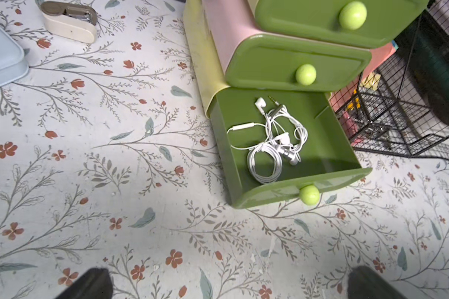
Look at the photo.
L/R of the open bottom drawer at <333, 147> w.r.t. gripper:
Right
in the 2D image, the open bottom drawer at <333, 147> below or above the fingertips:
Above
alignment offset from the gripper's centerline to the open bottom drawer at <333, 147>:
168 mm to the right, 102 mm down
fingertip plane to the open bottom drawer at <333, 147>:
281 mm
